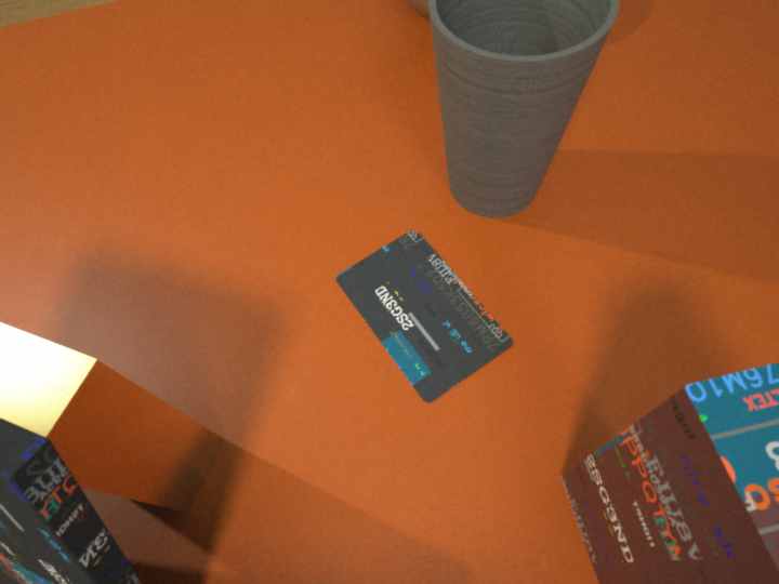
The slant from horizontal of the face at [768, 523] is 0 degrees.
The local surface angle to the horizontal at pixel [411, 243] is 0 degrees.
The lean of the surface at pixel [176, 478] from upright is 0 degrees.
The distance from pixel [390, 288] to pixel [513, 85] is 12 cm.
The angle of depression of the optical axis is 62 degrees.
